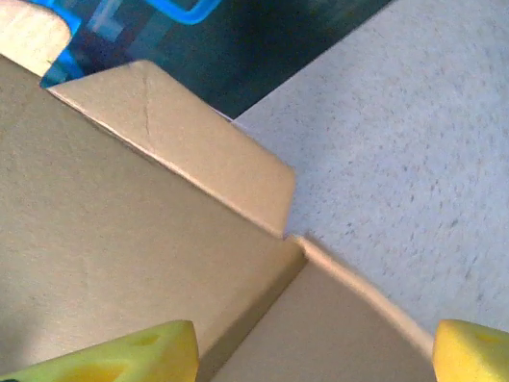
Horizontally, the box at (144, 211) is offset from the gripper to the left.
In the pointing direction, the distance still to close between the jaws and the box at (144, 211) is 101 millimetres.
